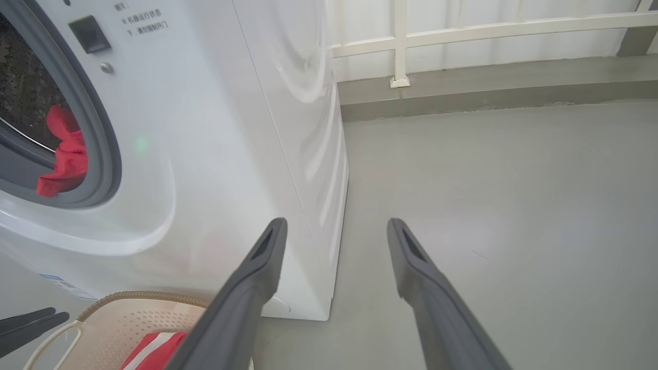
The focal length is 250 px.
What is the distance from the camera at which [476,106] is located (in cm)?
92.5

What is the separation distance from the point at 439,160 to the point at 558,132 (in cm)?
38.4

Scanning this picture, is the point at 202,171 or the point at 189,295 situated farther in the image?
the point at 189,295

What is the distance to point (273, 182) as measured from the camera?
237 mm

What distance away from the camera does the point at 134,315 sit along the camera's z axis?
0.446 metres

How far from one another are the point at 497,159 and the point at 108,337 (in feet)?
3.252

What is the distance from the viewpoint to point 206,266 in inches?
13.74

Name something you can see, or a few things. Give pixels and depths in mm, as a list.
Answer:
- white railing [462, 31]: 908 mm
- white washing machine [231, 154]: 204 mm
- basket [139, 309]: 436 mm

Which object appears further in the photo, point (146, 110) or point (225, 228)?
point (225, 228)

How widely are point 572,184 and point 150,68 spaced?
84.0 centimetres

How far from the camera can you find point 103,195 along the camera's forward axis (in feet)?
0.976

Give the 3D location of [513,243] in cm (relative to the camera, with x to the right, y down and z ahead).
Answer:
(38.5, 7.7, 51.5)

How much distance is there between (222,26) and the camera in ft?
0.533

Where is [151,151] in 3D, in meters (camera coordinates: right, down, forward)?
(-0.168, -0.052, 0.236)

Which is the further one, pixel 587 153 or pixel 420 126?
pixel 420 126

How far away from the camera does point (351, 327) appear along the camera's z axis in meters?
0.456

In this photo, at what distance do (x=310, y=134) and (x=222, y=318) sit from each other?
0.325 m

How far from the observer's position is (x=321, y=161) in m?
0.411
